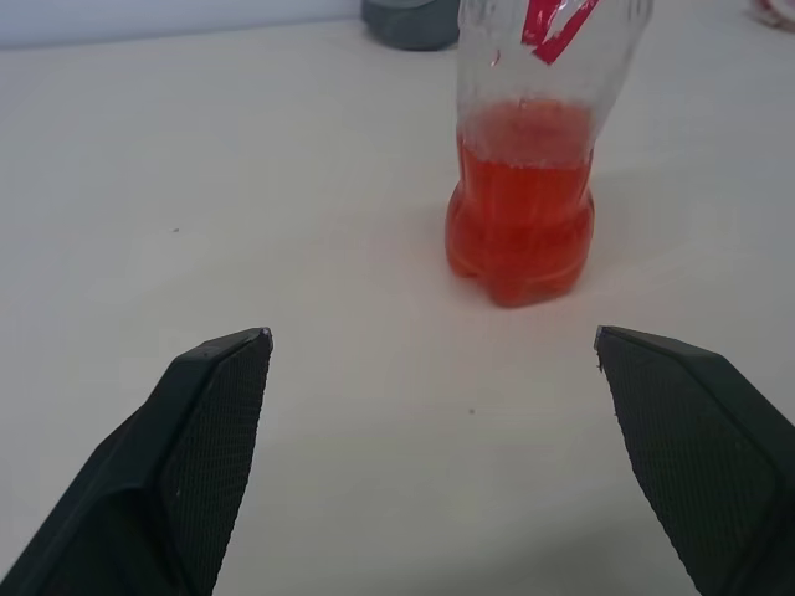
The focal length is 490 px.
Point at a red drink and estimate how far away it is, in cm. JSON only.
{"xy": [519, 214], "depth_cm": 17.9}
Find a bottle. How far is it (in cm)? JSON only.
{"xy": [542, 62], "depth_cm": 14.0}
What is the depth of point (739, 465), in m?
0.063
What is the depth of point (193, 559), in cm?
6.5
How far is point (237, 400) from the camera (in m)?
0.083
